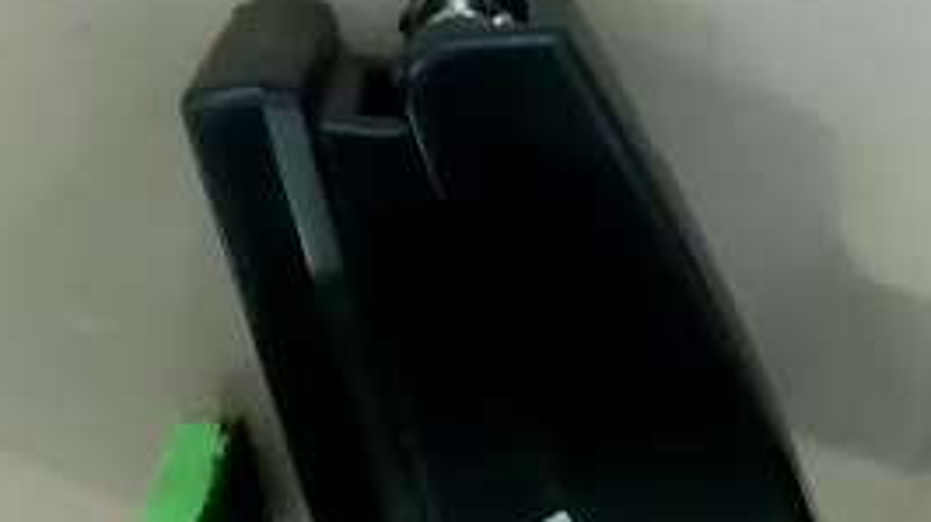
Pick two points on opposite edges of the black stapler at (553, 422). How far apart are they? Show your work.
Real size ≈ 4.5 cm
Endpoints: (313, 510), (750, 351)
Size in the image = sqrt((750 - 313)^2 + (510 - 351)^2) = 465 px
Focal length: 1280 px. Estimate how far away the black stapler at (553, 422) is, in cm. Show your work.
Depth = focal length * real size / size in the image = 1280 * 4.5 / 465 = 12.4 cm
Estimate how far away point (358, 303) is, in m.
0.112
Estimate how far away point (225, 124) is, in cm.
10.7
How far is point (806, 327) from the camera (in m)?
0.144
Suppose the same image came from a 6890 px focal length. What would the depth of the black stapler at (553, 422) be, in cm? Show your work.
Depth = focal length * real size / size in the image = 6890 * 4.5 / 465 = 66.7 cm
